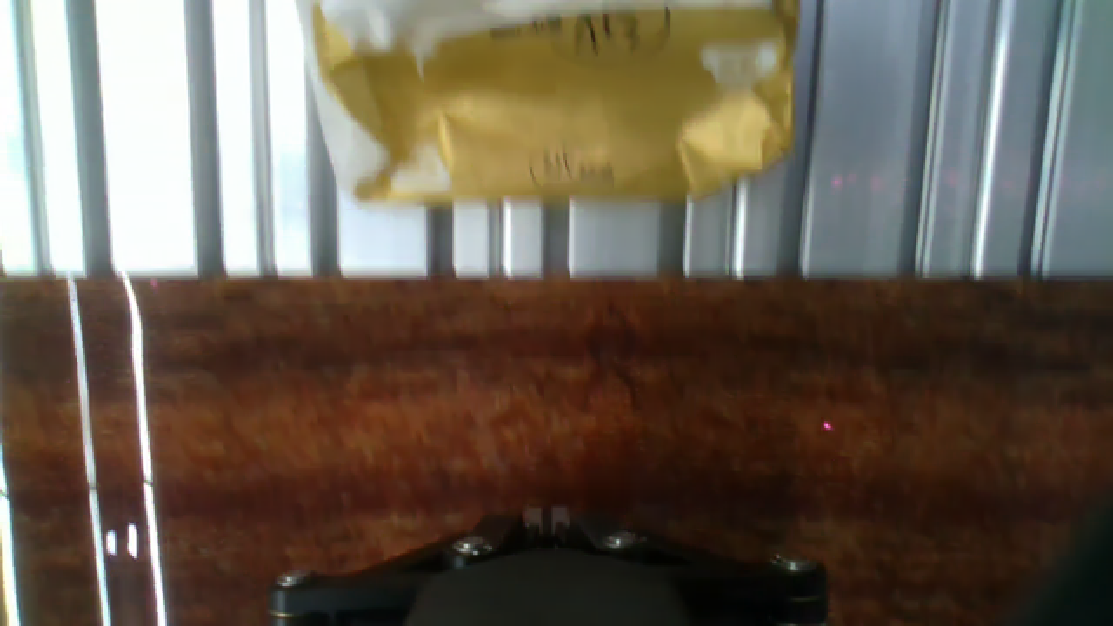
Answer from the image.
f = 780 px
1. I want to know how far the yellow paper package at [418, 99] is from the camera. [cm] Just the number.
22.9
